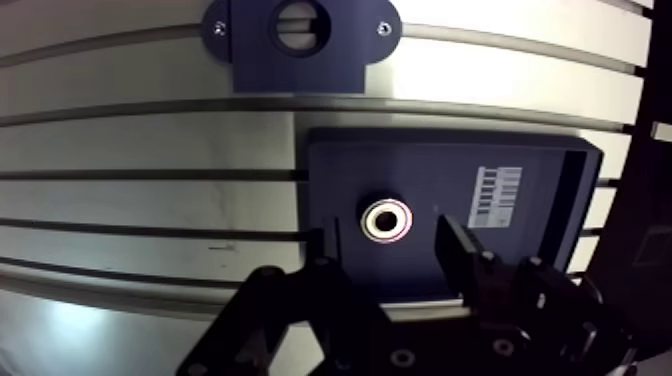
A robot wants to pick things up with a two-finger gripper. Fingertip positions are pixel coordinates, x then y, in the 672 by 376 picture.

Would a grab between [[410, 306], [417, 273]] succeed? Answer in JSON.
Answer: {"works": true}

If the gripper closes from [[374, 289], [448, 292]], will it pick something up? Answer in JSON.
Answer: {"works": false, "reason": "slips"}

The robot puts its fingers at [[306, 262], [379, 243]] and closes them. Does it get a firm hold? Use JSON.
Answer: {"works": false, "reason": "misses"}

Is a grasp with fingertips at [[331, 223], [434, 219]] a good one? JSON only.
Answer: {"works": true}

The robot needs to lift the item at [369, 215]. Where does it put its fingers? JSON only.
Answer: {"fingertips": [[346, 226], [423, 202]]}

